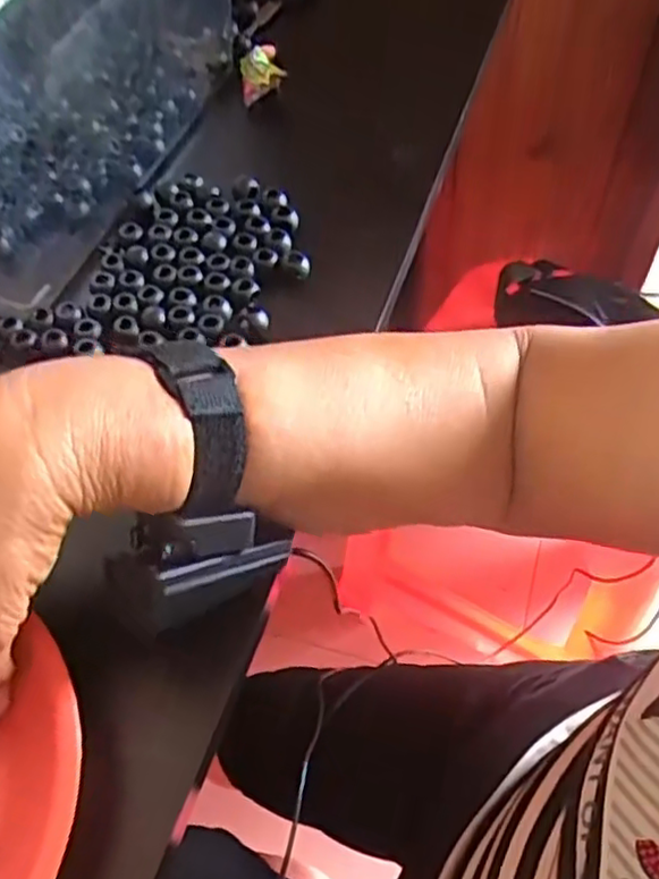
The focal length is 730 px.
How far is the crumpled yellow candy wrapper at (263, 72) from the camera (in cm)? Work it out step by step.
Edge pixels: (255, 45), (255, 102)
Real size: about 3.7 cm
Apparent size = 102 - 45 = 57 px
Depth = focal length * real size / apparent size = 730 * 3.7 / 57 = 47.4 cm
